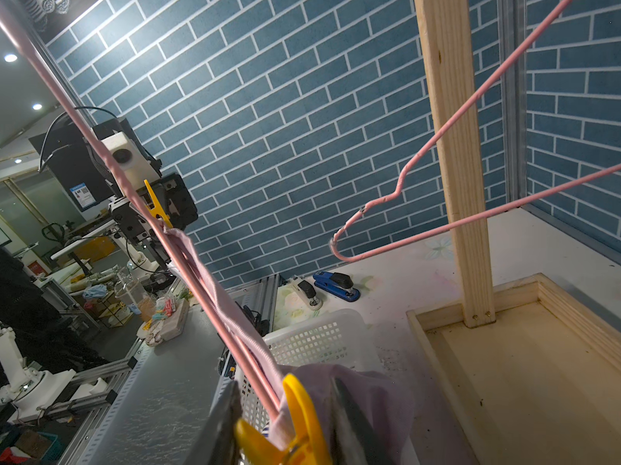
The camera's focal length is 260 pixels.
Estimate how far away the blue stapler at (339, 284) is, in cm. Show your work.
True size ≈ 13.6 cm
Opposite edges: (314, 273), (359, 294)
Size in pixels = √((359 - 314)² + (294 - 273)²) = 50 px
Depth = focal length · true size / size in pixels = 260 · 13.6 / 50 = 70.7 cm
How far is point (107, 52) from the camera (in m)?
0.646
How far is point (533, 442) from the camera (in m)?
0.342
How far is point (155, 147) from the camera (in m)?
0.754
